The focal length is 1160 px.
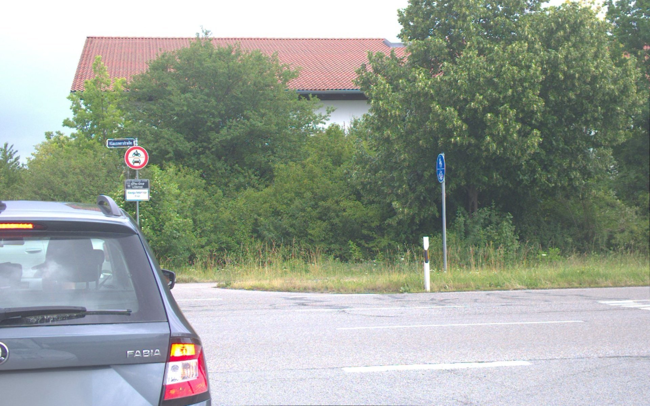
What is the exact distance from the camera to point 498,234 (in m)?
30.6

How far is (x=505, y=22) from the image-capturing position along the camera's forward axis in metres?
30.8

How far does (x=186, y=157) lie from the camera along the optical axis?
120 feet

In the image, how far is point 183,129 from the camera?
35.8 metres

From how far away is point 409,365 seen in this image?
1024 centimetres

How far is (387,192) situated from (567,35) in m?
6.14

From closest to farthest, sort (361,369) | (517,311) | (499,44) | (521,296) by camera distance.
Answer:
(361,369) < (517,311) < (521,296) < (499,44)

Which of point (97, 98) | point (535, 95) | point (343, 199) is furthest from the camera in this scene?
point (97, 98)

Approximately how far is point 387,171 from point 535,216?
4.38 metres

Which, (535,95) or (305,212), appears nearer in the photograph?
(535,95)

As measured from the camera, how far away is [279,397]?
8.67 metres

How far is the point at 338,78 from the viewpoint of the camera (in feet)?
157

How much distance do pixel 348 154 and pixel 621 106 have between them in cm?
930

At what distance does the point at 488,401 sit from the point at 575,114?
2240 cm

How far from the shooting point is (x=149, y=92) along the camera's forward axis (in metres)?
37.7

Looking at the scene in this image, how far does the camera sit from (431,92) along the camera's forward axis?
95.1 ft

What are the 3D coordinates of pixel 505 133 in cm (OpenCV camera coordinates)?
(450, -160, 2849)

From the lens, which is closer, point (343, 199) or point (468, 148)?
point (468, 148)

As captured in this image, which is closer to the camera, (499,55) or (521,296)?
(521,296)

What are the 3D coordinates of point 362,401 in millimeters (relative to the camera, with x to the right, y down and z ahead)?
(289, 1467, 8459)

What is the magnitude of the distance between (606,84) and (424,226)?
598 cm

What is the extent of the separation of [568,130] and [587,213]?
259cm

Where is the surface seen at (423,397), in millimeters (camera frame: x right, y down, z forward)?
(746, 1466, 8613)
